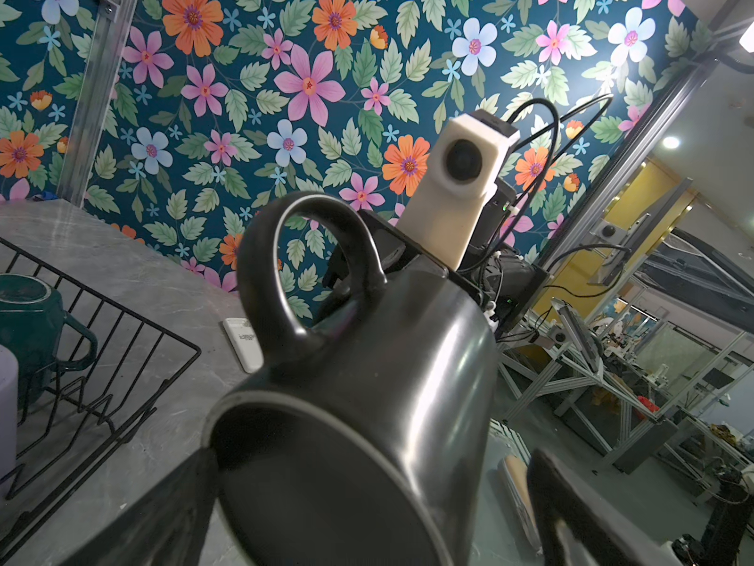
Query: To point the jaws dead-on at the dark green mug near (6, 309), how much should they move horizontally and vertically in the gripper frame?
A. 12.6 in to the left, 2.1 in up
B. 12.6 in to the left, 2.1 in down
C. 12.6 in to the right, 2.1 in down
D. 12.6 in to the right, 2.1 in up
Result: B.
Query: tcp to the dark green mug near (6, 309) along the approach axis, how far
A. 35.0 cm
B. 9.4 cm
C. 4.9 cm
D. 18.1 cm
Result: D.
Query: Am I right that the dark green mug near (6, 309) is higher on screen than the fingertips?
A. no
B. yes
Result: B.
